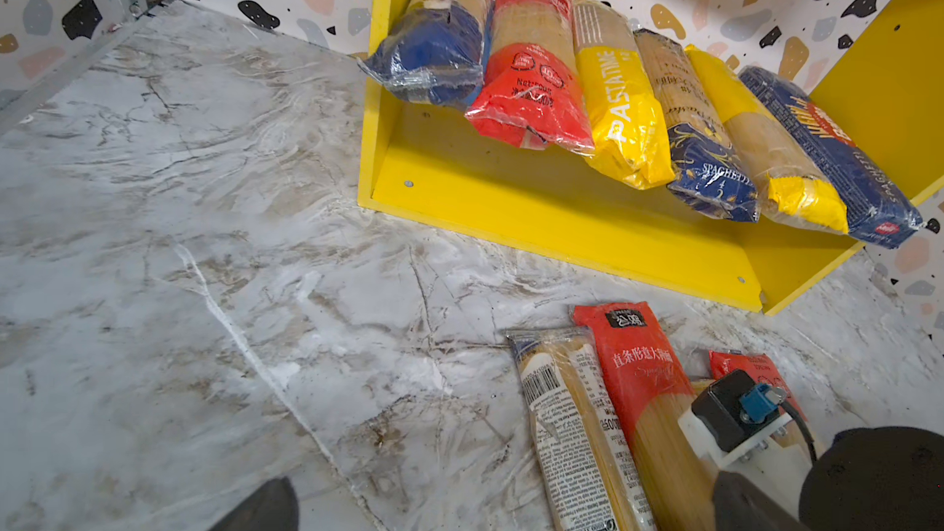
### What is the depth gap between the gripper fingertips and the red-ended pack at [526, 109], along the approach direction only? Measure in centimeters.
22.9 cm forward.

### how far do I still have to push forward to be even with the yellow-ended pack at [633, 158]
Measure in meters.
Close to 0.241 m.

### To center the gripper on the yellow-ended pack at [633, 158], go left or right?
Looks like right.

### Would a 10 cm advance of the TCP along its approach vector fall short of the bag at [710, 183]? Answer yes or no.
Yes

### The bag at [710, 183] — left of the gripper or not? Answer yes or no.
No

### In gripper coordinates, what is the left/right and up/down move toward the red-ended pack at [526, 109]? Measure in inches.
It's 0.6 in to the right and 2.1 in up in the gripper's frame.

